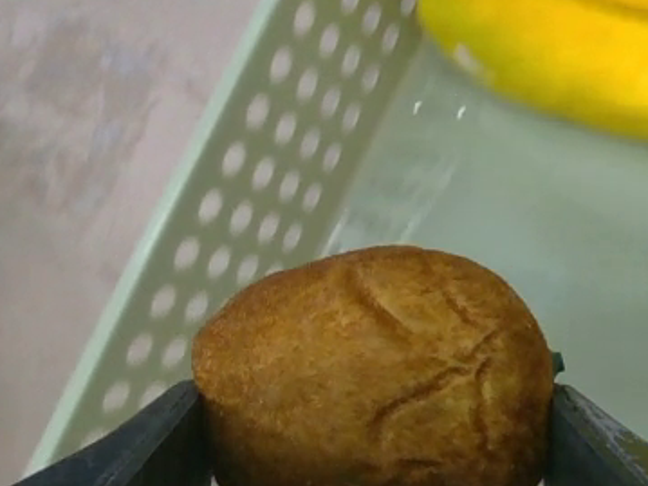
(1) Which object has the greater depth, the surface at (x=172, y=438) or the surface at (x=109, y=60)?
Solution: surface at (x=109, y=60)
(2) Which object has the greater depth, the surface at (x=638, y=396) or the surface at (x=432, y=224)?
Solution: surface at (x=432, y=224)
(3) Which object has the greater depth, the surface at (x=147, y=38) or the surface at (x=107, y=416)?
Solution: surface at (x=147, y=38)
